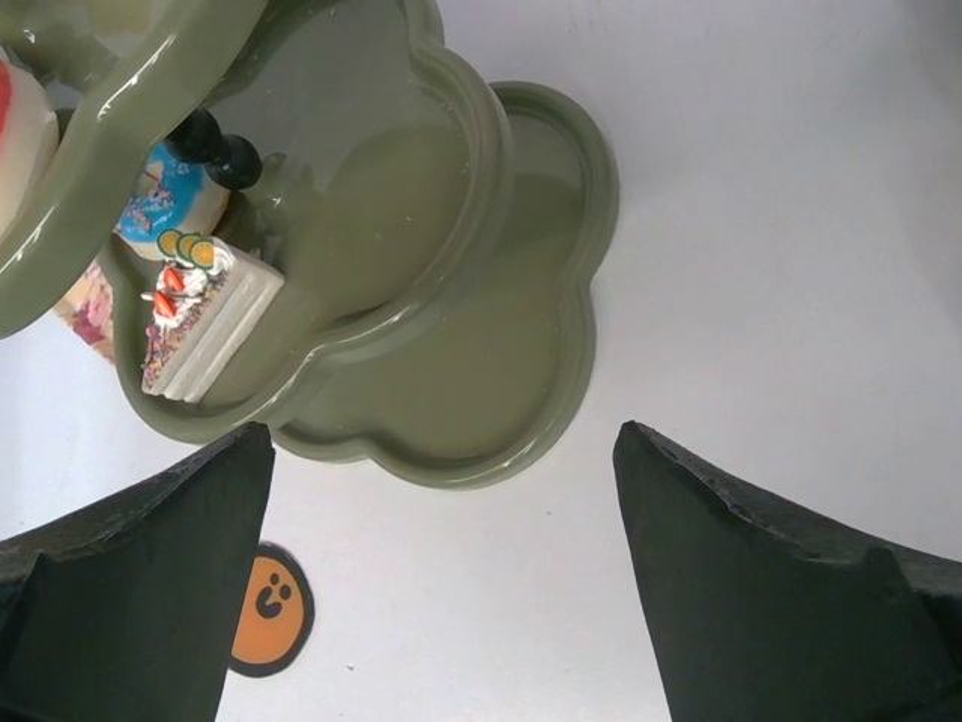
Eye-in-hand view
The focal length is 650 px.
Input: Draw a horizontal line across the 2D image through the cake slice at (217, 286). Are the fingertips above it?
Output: No.
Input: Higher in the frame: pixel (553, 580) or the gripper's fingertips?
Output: The gripper's fingertips.
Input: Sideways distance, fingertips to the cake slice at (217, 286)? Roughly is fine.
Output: 9 centimetres left.
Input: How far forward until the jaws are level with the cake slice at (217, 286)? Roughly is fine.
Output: About 11 centimetres.
